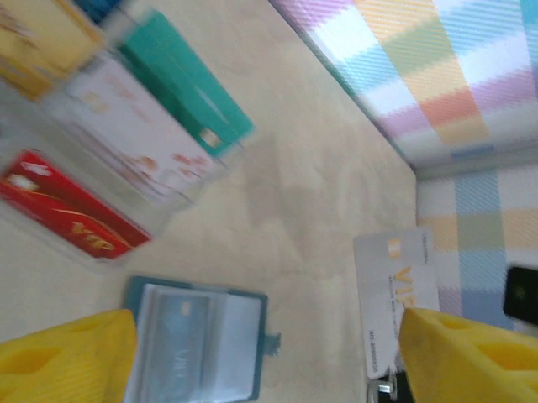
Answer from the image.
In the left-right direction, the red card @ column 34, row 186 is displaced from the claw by 13.4 centimetres left.
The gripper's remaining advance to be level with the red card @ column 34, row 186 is 10.7 centimetres.
